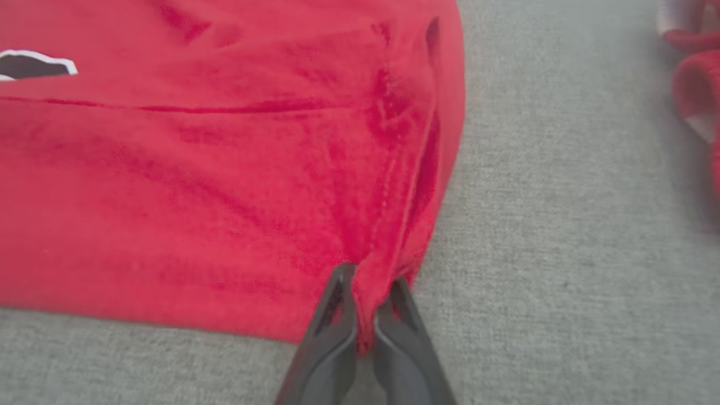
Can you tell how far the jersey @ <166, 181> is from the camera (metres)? 0.117m.
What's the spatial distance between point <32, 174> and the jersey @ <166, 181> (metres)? 0.043m.
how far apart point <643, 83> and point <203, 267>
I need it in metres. 0.156m.
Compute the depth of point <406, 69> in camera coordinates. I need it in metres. 0.131m.
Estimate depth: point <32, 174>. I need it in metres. 0.120m.
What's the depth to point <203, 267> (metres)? 0.103m.
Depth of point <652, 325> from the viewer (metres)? 0.093m.
